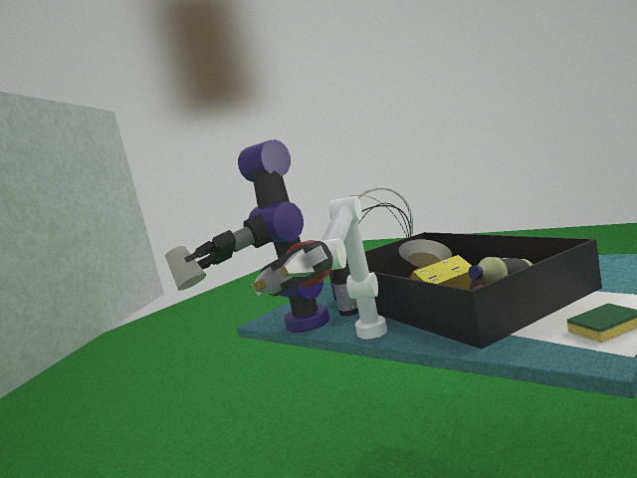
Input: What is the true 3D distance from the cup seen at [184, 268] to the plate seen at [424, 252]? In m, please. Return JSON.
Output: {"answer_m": 0.611}
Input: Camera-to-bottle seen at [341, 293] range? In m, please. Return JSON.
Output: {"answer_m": 1.227}
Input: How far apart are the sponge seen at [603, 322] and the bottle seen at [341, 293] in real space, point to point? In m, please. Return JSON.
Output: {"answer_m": 0.615}
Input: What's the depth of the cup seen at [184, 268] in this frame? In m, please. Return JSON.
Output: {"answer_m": 0.964}
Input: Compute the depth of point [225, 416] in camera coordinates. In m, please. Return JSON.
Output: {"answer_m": 2.450}
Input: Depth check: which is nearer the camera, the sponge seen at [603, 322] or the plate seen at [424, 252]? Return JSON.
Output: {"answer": "sponge"}
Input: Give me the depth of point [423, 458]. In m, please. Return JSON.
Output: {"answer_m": 1.782}
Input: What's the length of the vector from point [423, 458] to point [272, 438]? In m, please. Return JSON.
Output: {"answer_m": 0.745}
